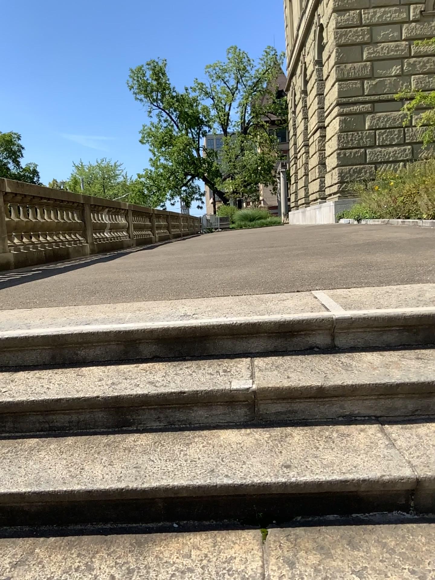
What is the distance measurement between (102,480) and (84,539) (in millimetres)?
179

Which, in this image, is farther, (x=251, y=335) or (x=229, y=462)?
(x=251, y=335)

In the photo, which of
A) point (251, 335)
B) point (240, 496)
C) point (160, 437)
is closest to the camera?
point (240, 496)

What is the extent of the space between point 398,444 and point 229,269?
75.4 inches

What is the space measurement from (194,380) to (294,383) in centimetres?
34

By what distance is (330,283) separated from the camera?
2512 mm

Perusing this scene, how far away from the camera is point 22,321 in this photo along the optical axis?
2.02 metres

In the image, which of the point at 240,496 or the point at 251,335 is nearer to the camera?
the point at 240,496

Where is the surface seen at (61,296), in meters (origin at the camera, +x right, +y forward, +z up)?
(-0.88, 2.72, -0.07)

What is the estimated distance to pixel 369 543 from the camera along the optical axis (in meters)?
1.22

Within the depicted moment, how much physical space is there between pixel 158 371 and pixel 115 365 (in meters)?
0.21

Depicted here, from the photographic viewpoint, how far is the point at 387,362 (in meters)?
1.68

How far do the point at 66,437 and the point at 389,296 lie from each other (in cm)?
146

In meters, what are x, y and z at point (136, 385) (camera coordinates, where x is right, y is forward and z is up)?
(-0.28, 1.65, -0.35)

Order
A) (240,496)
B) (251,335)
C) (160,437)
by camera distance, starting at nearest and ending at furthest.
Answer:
(240,496), (160,437), (251,335)

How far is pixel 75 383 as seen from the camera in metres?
1.69

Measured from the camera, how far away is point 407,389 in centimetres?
156

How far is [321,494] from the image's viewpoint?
1.29m

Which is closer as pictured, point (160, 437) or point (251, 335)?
point (160, 437)

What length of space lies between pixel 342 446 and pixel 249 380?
360 mm

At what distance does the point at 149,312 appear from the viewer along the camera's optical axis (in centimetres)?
204

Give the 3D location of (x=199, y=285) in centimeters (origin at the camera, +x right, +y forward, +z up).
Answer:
(-10, 270, -1)

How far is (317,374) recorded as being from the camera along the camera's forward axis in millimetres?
1640
